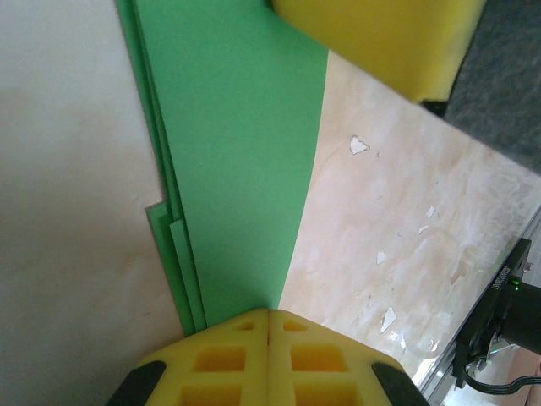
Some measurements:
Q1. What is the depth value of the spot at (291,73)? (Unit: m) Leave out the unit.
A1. 0.076

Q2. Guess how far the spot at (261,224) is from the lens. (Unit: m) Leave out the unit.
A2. 0.082

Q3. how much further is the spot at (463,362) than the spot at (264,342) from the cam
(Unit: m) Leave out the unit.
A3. 0.217

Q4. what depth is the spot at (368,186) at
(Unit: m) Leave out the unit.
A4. 0.117

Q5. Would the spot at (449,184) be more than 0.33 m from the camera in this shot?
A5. No

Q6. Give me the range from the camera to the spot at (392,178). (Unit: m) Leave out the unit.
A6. 0.128

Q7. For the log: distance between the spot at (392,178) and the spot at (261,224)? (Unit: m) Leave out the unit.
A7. 0.070

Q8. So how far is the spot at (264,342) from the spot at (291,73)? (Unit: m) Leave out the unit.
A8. 0.060

